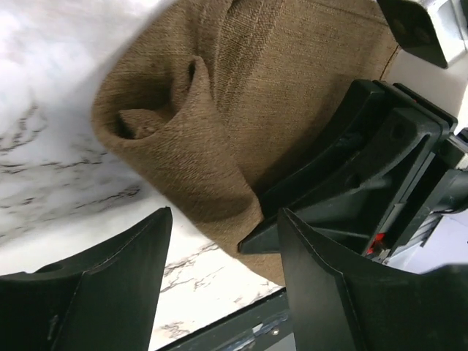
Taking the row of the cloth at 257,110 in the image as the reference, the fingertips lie below it.
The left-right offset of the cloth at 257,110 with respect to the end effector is 0.8 in to the right.
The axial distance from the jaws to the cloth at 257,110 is 2.3 in.
